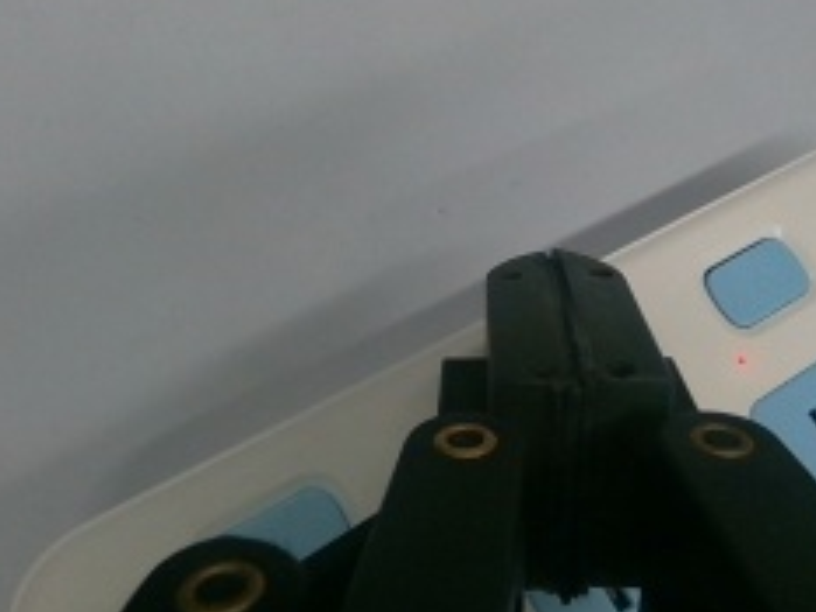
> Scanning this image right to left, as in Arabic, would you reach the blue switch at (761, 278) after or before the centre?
before
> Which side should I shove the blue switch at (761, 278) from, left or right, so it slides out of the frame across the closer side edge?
left
